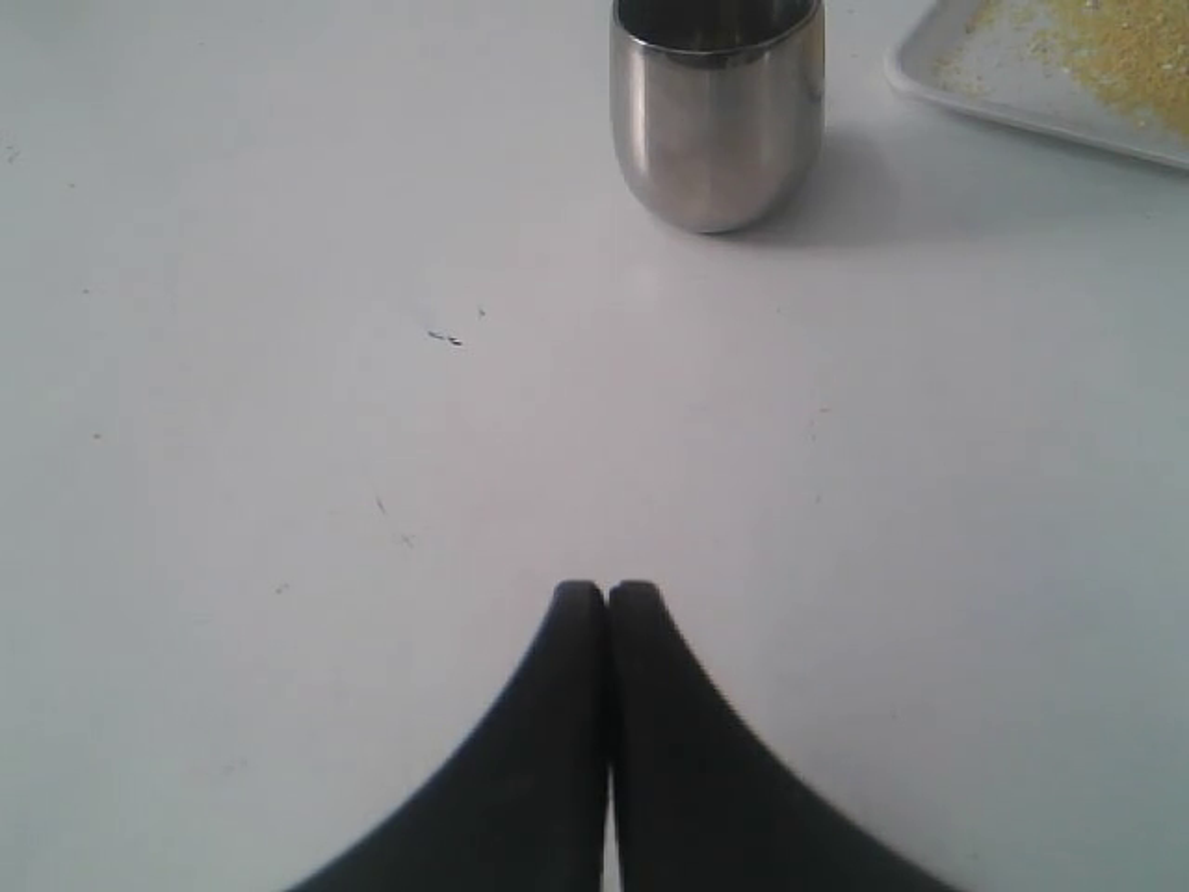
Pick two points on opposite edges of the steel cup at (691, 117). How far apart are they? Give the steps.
Real size ≈ 7.4 cm
Opposite edges: (610, 117), (822, 117)
Apparent size = 822 - 610 = 212 px
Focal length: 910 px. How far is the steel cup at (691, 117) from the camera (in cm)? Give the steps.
Distance from the camera = focal length * real size / apparent size = 910 * 7.4 / 212 = 31.8 cm
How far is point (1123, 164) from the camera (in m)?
0.347
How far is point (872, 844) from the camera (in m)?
0.065
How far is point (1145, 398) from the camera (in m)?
0.273
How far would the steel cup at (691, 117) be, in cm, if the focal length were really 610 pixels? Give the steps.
Distance from the camera = focal length * real size / apparent size = 610 * 7.4 / 212 = 21.3 cm
